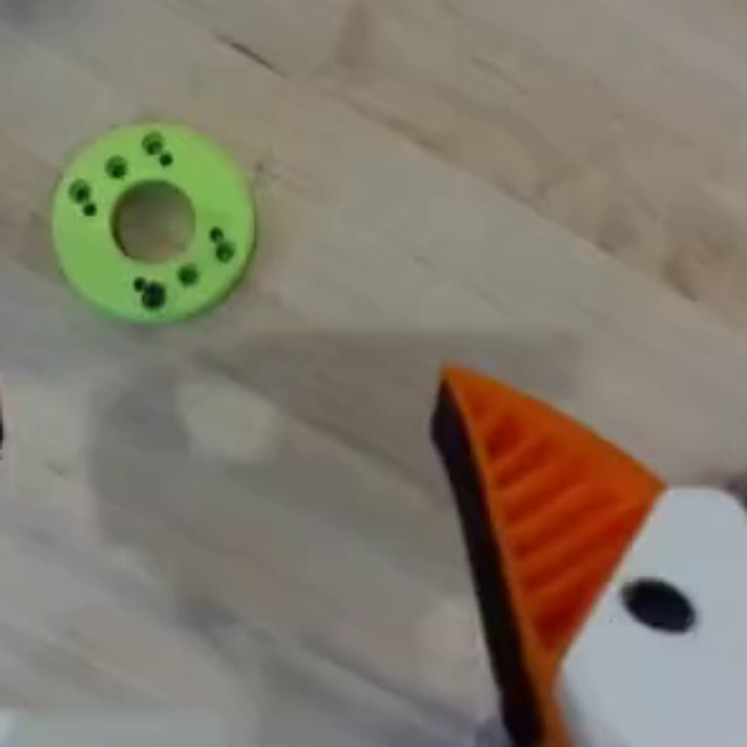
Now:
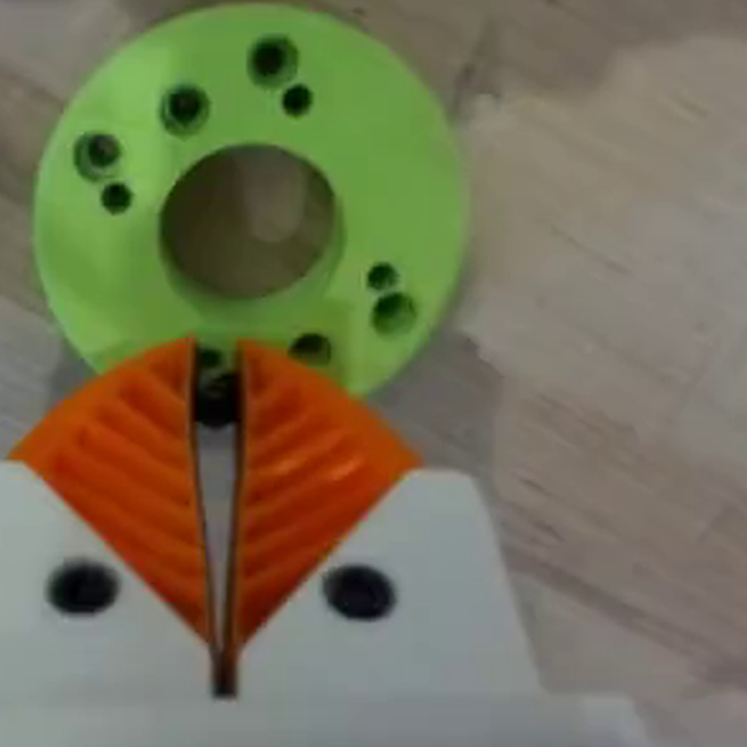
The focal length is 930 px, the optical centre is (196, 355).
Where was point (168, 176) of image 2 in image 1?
[112, 198]
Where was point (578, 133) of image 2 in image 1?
[317, 194]
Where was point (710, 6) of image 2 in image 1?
[370, 137]
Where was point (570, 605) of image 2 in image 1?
[349, 454]
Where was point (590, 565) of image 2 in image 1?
[356, 428]
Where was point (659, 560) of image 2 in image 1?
[394, 424]
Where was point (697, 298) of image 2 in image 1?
[389, 275]
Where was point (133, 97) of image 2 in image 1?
[103, 165]
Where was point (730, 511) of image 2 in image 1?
[428, 395]
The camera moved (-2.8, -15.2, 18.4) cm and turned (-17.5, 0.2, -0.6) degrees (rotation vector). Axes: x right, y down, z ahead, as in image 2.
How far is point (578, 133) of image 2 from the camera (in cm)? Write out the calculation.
Match in image 1: (317, 194)
Lens distortion: small
With the camera's turn undone = (317, 194) rotated by (17.5, -0.2, 0.6) degrees = (330, -124)
Disparity in y = -124 - 133 = -257 px
Pixels from centre = -124 - 355 = -479 px
Depth = (focal length * move down - pixels from centre * move ahead) / disparity = (930 * (-15.2) - (-479) * 18.4) / (-257) = (-14136 - (-8813.6)) / (-257) = -5322.4 / (-257) = 20.7 cm
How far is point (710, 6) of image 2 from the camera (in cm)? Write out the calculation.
Match in image 1: (370, 137)
Lens distortion: small
With the camera's turn undone = (370, 137) rotated by (17.5, -0.2, 0.6) degrees = (394, -195)
Disparity in x = 394 - 710 = -316 px
Pixels from centre = 394 - 196 = 198 px
Depth = (focal length * move right - pixels from centre * move ahead) / disparity = (930 * (-2.8) - 198 * 18.4) / (-316) = (-2604 - 3643.2) / (-316) = -6247.2 / (-316) = 19.8 cm
